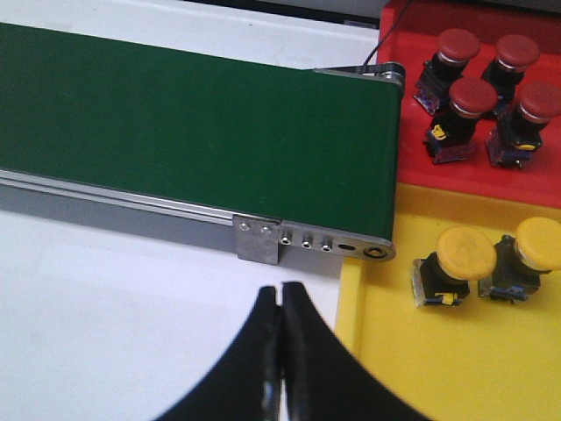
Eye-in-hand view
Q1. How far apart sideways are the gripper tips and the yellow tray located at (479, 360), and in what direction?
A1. Should be 14.3 centimetres right.

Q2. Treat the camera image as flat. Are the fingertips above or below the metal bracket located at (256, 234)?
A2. In the camera image, the fingertips are below the metal bracket located at (256, 234).

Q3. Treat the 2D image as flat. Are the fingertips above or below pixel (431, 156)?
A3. The fingertips appear below pixel (431, 156) in the 2D image.

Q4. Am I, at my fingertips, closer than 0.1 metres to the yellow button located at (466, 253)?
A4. no

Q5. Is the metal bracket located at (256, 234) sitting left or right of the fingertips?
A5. The metal bracket located at (256, 234)? left.

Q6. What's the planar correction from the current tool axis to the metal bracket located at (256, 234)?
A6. Move the gripper 2.0 centimetres left and 6.2 centimetres down.

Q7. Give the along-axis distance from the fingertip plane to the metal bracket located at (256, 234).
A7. Around 18.6 centimetres to go.

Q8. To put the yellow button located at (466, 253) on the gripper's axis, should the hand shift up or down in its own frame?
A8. Shift down.

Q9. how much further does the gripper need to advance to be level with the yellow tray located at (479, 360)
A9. Roughly 15.9 centimetres.

